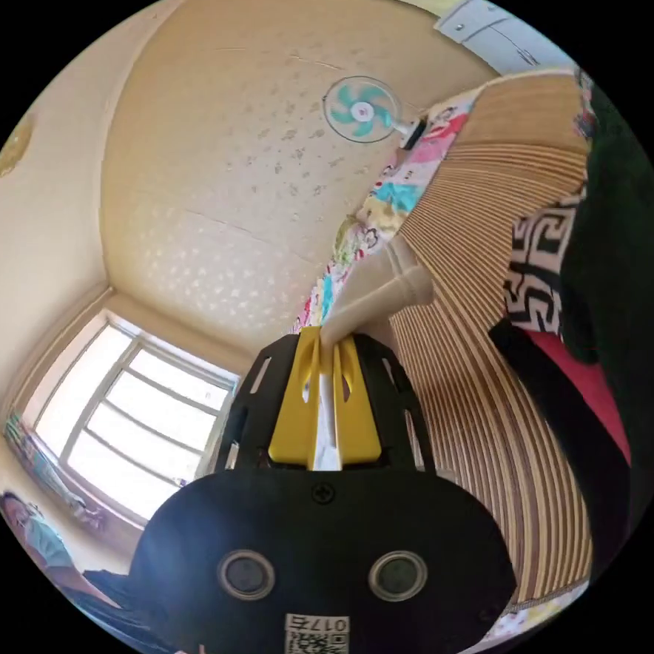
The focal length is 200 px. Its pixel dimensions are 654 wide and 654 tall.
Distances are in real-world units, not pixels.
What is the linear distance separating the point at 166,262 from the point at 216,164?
4.045ft

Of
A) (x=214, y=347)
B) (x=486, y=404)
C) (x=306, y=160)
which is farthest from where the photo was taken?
(x=214, y=347)

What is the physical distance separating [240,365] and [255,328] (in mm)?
561

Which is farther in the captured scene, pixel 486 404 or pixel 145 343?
pixel 145 343

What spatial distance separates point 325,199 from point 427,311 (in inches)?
56.90

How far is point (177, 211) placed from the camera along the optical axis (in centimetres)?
147.7

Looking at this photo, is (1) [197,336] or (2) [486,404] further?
(1) [197,336]

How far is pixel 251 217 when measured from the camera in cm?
156.8

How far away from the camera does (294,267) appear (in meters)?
1.873

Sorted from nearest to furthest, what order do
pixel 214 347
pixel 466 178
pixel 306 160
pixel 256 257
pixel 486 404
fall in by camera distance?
pixel 486 404
pixel 466 178
pixel 306 160
pixel 256 257
pixel 214 347

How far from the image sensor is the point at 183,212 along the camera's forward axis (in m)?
1.494

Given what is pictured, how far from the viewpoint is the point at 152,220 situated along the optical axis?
1.499 m

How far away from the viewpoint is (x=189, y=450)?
169.6 centimetres

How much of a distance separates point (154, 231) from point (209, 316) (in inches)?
47.53

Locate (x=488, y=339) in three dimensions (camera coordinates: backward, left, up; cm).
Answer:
(-25.9, -24.6, -1.6)

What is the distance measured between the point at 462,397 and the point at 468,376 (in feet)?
0.108

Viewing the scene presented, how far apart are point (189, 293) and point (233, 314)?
1.977 feet

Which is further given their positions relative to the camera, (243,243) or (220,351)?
(220,351)

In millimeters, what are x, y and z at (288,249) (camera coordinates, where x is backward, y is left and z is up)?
(-1762, 344, 695)

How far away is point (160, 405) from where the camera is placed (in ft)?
6.091

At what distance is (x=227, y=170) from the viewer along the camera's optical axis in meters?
1.287

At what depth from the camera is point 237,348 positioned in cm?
265.3

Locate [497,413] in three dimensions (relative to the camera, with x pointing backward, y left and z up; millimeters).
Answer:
(-199, -222, -109)
